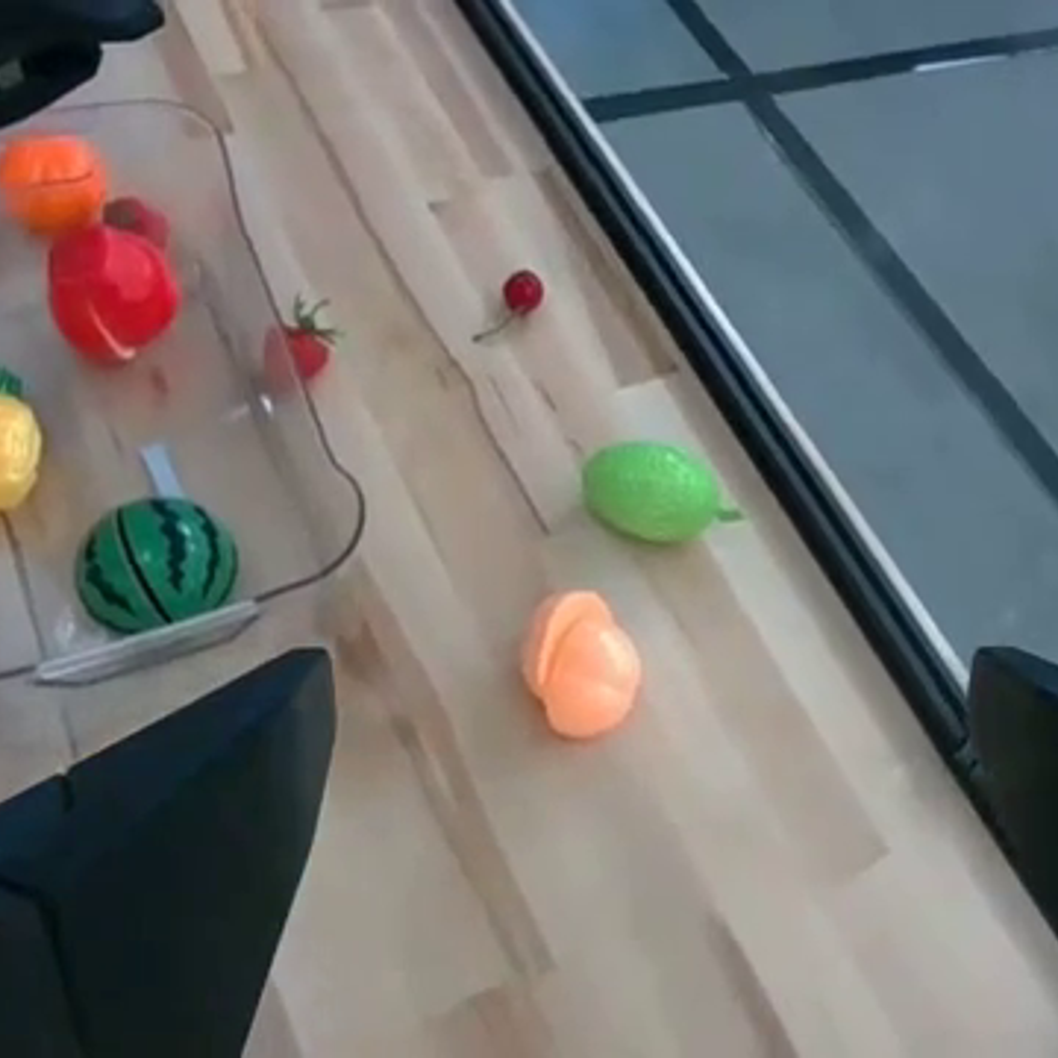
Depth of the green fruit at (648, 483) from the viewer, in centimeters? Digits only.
46
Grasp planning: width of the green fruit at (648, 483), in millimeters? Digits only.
67
